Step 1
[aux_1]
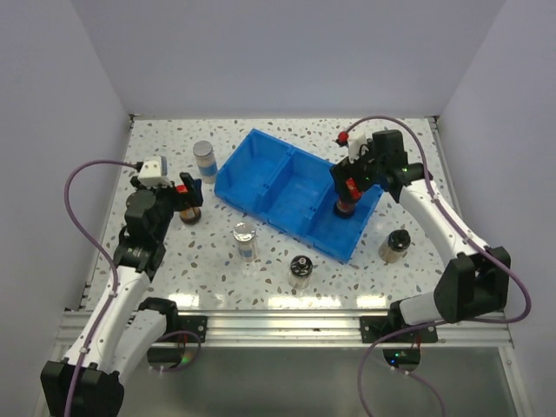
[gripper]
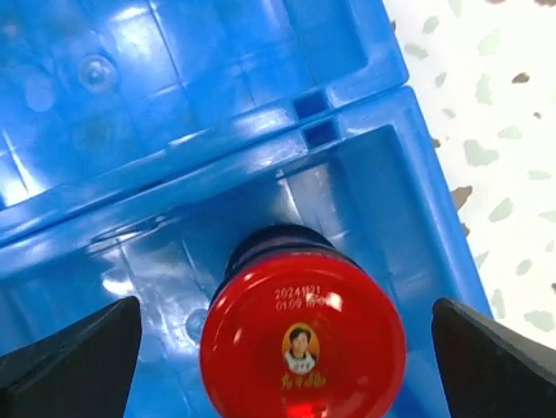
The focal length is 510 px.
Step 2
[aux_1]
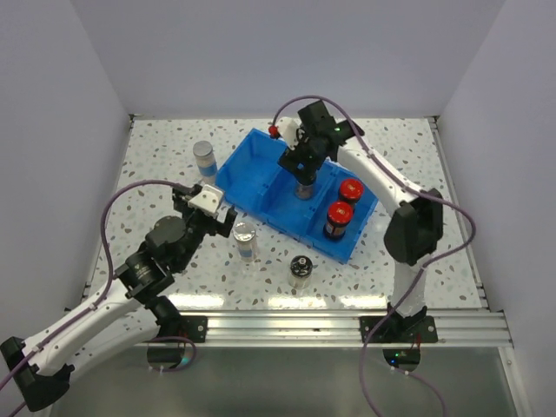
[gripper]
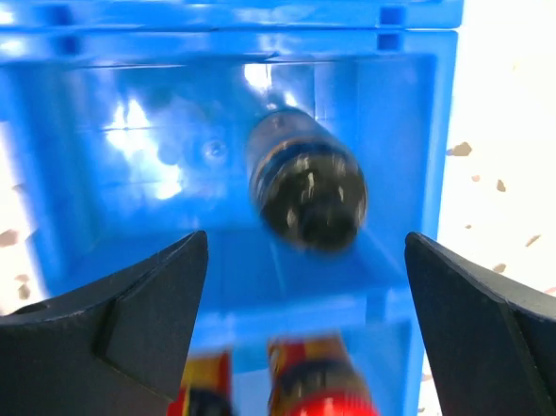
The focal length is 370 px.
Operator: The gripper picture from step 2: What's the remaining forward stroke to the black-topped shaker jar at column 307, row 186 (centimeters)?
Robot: roughly 3.5 centimeters
